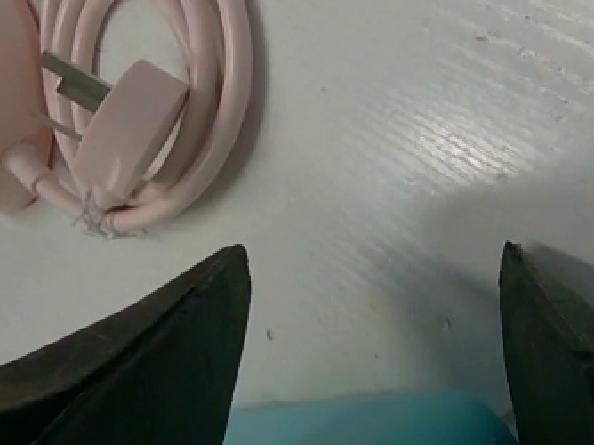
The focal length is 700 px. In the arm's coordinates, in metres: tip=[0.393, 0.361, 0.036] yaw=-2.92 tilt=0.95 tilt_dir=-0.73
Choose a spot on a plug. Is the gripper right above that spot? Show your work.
Plug: at (136, 109)
Where the gripper would land: (424, 246)
Gap right in the image ≈ -0.066 m
Gap up in the image ≈ 0.031 m
Image right, in the arm's axes = (cos(yaw), sin(yaw)) = (cos(-2.92), sin(-2.92)) = (-0.976, -0.220)
Image up, in the arm's axes = (-sin(yaw), cos(yaw)) = (0.220, -0.976)
Move = gap right × image right + gap up × image up = -0.066 × (-0.976, -0.220) + 0.031 × (0.220, -0.976) = (0.071, -0.016) m
Goal = tip + move = (0.393, 0.361) + (0.071, -0.016) = (0.464, 0.345) m
Length of the move = √(0.071² + (-0.016)²) = 0.073 m
Lined up (within 0.02 m)? 0.073 ≥ 0.02, so no
